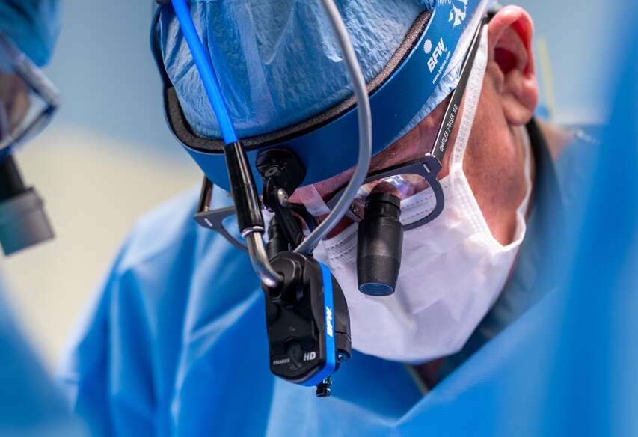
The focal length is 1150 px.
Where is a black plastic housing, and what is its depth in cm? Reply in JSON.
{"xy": [303, 319], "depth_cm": 49.1}
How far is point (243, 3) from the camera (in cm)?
52.8
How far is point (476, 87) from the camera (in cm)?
59.7
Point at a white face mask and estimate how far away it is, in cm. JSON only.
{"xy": [433, 264], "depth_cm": 60.9}
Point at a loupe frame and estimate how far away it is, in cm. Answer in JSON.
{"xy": [405, 168], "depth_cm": 56.5}
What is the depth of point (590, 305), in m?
0.48
